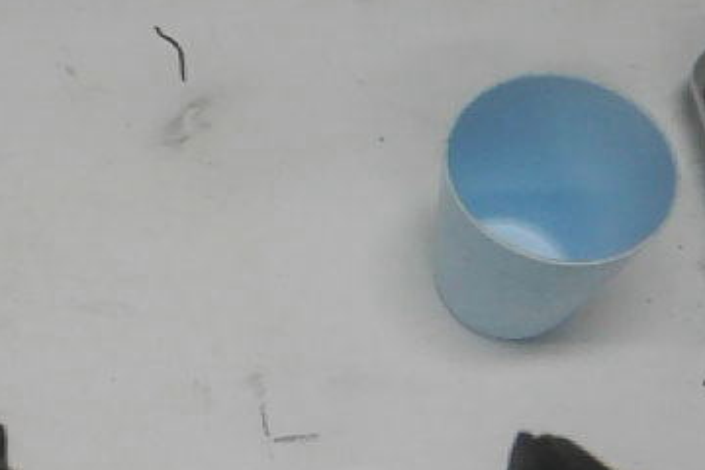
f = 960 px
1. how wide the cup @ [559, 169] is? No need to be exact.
Around 10 centimeters across.
